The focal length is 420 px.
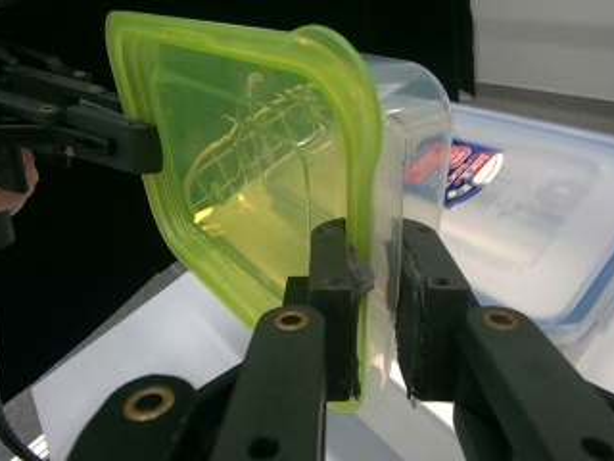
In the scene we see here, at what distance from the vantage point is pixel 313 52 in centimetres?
8.8

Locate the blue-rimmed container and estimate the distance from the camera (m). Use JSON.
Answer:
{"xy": [551, 210], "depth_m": 0.185}

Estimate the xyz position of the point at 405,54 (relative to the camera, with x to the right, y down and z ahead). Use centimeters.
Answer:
(37.0, -65.5, 152.9)

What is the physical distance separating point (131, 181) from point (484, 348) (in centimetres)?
114.2

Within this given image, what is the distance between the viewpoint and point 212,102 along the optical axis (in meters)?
0.173

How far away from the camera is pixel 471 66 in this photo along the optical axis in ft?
5.957

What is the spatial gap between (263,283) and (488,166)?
5.22 inches

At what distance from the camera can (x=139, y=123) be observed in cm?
18.8

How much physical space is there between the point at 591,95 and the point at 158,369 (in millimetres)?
1775

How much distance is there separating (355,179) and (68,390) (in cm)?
60.5

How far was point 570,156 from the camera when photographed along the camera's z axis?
20.3cm

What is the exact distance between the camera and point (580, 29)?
142.3cm

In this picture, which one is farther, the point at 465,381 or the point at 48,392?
the point at 48,392

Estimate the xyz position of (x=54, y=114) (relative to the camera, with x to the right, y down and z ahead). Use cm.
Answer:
(-10.7, -4.9, 18.4)

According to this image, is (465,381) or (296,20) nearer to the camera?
(465,381)

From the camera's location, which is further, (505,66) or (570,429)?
(505,66)

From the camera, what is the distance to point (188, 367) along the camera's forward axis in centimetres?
52.2

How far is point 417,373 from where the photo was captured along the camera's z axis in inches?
3.04
